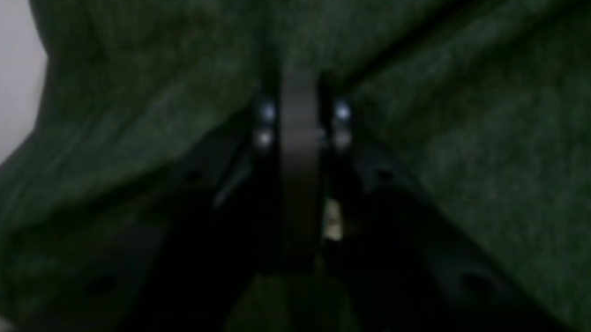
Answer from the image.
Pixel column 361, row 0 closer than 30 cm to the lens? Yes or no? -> Yes.
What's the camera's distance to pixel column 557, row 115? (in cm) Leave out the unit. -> 11.1
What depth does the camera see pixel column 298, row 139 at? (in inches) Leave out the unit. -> 3.9
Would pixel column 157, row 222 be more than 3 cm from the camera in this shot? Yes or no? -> Yes.
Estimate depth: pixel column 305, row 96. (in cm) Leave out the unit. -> 10.4
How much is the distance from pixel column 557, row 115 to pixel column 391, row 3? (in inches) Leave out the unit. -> 1.9
